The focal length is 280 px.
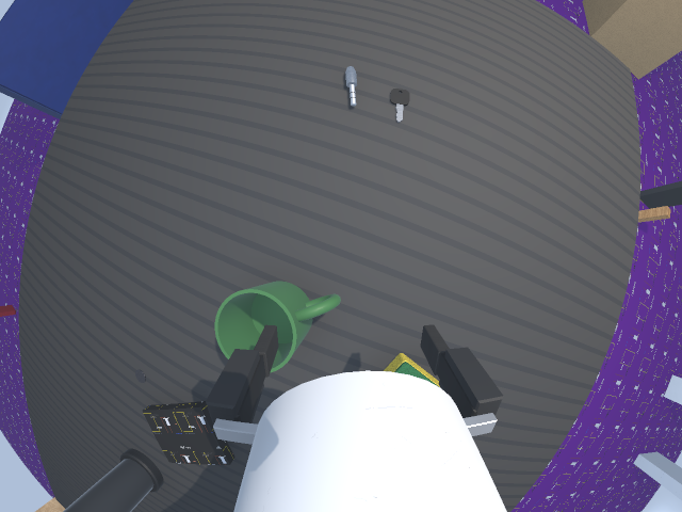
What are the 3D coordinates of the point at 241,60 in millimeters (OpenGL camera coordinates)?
(-138, 270, -310)

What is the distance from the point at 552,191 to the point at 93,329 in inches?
27.44

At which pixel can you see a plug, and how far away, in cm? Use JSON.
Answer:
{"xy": [352, 83], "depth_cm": 29.1}

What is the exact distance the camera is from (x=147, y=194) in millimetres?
315

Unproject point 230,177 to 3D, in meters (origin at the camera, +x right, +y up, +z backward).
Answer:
(-0.130, 0.092, -0.307)

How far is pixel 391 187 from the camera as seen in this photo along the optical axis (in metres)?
0.297

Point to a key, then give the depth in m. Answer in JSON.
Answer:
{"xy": [400, 101], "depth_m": 0.294}

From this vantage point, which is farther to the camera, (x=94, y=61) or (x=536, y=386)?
(x=94, y=61)

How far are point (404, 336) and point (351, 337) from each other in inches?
2.29

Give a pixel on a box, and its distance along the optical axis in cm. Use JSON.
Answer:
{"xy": [188, 434], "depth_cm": 28.8}

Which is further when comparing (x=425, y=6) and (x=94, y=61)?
(x=94, y=61)

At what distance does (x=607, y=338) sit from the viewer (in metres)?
0.275

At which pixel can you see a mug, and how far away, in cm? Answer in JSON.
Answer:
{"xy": [261, 312], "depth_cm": 29.9}

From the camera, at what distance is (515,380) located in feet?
0.936

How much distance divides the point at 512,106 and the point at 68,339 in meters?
0.796

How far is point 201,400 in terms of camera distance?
308mm

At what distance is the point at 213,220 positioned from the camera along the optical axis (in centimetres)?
30.8

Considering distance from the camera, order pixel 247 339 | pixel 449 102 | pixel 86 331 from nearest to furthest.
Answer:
pixel 247 339 → pixel 449 102 → pixel 86 331

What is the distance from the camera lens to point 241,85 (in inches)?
12.16

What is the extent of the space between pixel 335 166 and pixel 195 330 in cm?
25.6

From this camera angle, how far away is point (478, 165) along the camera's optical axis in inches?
11.46
